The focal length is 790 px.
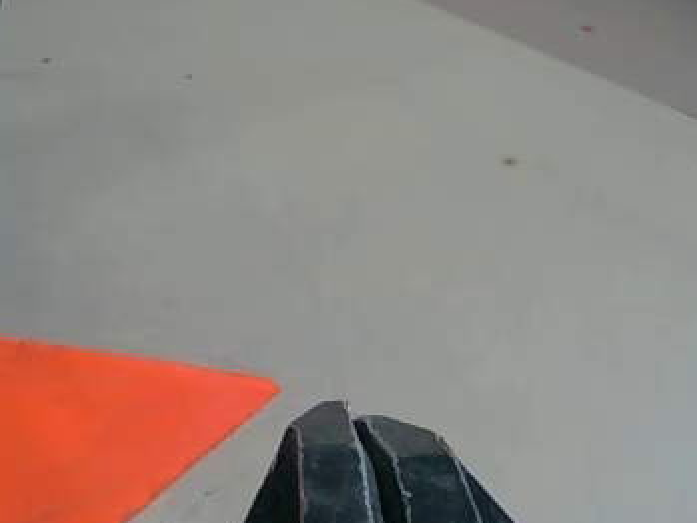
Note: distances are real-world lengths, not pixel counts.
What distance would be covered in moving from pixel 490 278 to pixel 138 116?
0.131 meters

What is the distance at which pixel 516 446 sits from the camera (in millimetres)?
159

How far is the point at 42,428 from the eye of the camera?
16.0cm

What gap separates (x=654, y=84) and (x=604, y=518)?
16.3cm

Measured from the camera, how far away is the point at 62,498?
15.0cm

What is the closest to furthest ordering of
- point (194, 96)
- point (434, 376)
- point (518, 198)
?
point (434, 376), point (518, 198), point (194, 96)

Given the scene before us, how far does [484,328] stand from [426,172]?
6.2 cm

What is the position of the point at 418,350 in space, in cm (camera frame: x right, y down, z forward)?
(1.6, 2.1, 18.0)

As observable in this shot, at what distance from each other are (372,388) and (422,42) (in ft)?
0.516

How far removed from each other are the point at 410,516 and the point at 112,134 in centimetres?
20.8

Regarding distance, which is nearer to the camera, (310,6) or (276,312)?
(276,312)

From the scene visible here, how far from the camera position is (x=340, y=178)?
229 millimetres

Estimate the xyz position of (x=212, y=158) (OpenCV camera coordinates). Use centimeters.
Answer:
(-4.1, -3.1, 23.8)

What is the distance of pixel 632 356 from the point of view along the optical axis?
176 millimetres

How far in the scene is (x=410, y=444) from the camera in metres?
0.080

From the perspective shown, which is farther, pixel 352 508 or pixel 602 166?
pixel 602 166

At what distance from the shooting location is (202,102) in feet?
0.859

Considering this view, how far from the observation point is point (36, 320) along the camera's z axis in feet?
0.615

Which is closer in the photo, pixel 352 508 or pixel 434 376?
pixel 352 508

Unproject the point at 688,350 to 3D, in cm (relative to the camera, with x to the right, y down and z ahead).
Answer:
(7.6, 2.0, 17.7)

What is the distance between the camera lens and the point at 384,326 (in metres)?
0.185

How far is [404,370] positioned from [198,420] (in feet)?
0.154

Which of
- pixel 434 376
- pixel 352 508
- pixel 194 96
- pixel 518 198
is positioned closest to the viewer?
pixel 352 508
